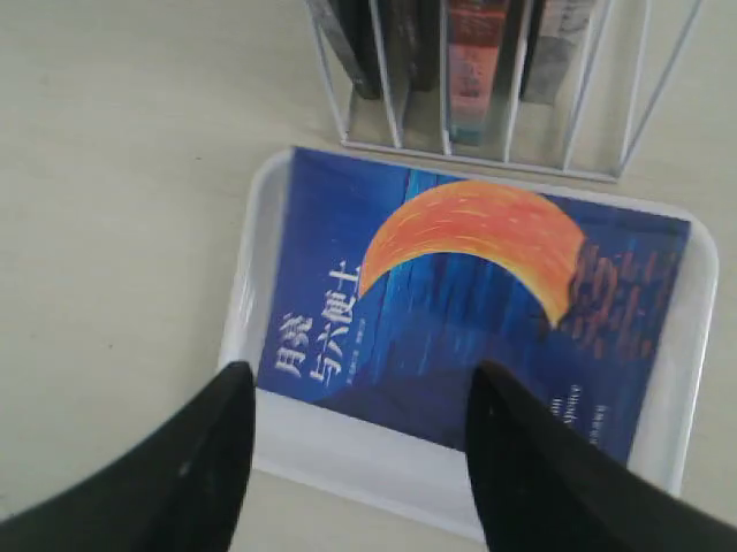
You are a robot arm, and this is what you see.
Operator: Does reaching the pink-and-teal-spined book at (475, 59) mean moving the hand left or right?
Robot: Right.
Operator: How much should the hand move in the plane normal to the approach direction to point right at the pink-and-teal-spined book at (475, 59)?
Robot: Right by 4.0 centimeters, then up by 6.5 centimeters.
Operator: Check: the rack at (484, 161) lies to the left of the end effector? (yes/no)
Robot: No.
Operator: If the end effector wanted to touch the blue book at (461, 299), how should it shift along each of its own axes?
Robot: Right by 5.6 centimeters, then down by 6.5 centimeters, then forward by 18.7 centimeters.
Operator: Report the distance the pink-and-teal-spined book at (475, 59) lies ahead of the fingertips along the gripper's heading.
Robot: Approx. 11.3 centimeters.
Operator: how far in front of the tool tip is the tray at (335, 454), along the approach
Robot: Approx. 17.2 centimeters.
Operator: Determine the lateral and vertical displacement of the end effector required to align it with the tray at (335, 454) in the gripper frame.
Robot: Left by 1.6 centimeters, then down by 15.8 centimeters.
